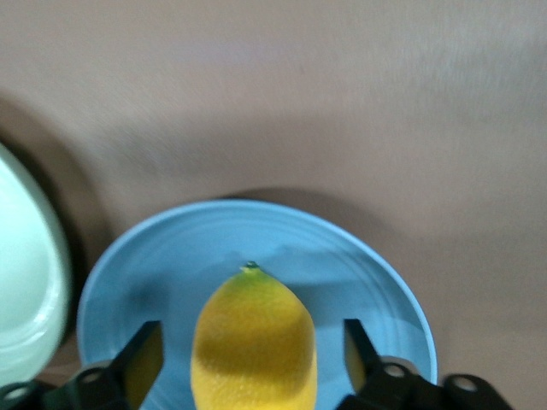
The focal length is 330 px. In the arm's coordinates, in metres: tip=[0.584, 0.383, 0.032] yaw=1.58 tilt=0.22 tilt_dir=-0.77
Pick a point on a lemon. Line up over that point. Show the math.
Lemon: at (253, 362)
Spot straight below the gripper: (253, 326)
Offset right in the picture ~ 0.005 m
Offset up in the picture ~ -0.001 m
Picture right, in the arm's axes = (cos(yaw), sin(yaw)) = (cos(1.58), sin(1.58)) = (-0.009, 1.000)
Picture up, in the arm's axes = (-sin(yaw), cos(yaw)) = (-1.000, -0.009)
Move = offset right * picture right + offset up * picture up = 0.005 * (-0.009, 1.000) + (-0.001) * (-1.000, -0.009) = (0.001, 0.005) m
New position = tip + move = (0.584, 0.383) + (0.001, 0.005) = (0.585, 0.388) m
Distance to move = sqrt(0.001**2 + 0.005**2) = 0.005 m
Lined up to begin with (within 0.02 m)? 0.005 < 0.02, so yes
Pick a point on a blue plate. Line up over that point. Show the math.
Blue plate: at (160, 272)
Spot straight below the gripper: (253, 326)
Offset right in the picture ~ -0.060 m
Offset up in the picture ~ 0.014 m
Picture right, in the arm's axes = (cos(yaw), sin(yaw)) = (cos(1.58), sin(1.58)) = (-0.009, 1.000)
Picture up, in the arm's axes = (-sin(yaw), cos(yaw)) = (-1.000, -0.009)
Move = offset right * picture right + offset up * picture up = -0.060 * (-0.009, 1.000) + 0.014 * (-1.000, -0.009) = (-0.013, -0.060) m
New position = tip + move = (0.584, 0.383) + (-0.013, -0.060) = (0.571, 0.323) m
Distance to move = sqrt((-0.013)**2 + (-0.060)**2) = 0.061 m
Lined up to begin with (within 0.02 m)? 0.061 >= 0.02, so no
